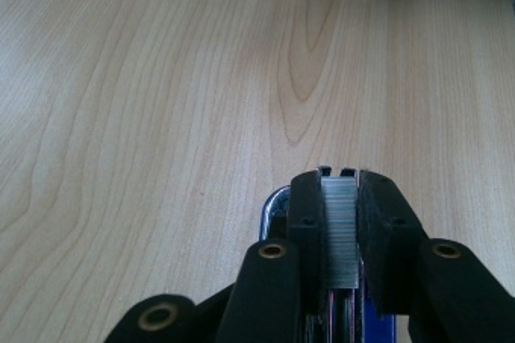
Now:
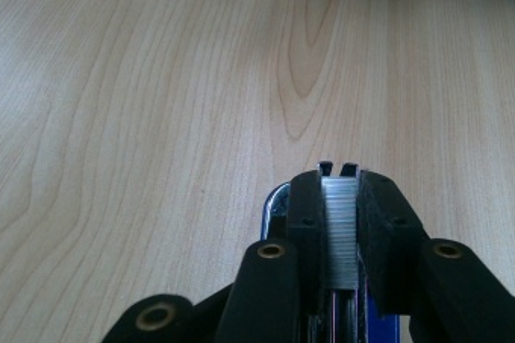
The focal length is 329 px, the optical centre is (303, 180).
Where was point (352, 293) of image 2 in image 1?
[349, 295]
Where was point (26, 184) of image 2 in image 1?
[26, 185]
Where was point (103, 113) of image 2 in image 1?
[104, 115]
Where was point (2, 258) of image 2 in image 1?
[1, 259]
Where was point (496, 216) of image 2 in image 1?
[493, 221]
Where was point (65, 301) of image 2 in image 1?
[64, 302]
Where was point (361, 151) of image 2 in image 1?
[359, 155]
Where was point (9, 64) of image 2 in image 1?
[11, 66]
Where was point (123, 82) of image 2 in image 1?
[124, 85]
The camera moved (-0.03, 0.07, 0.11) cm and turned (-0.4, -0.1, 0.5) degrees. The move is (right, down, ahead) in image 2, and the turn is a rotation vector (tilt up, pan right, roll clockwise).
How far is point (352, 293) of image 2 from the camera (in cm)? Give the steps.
Match in image 1: (349, 295)
Lens distortion: small
With the camera's turn undone = (349, 295) rotated by (0.4, 0.1, -0.5) degrees = (350, 292)
Parallax in x = 350 - 352 = -2 px, too small to triangulate
Estimated depth ~ 8.8 cm
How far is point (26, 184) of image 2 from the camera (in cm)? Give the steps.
Match in image 1: (26, 185)
Lens distortion: small
With the camera's turn undone = (26, 185) rotated by (0.4, 0.1, -0.5) degrees = (27, 185)
Parallax in x = 27 - 26 = 1 px, too small to triangulate
Estimated depth ~ 15.3 cm
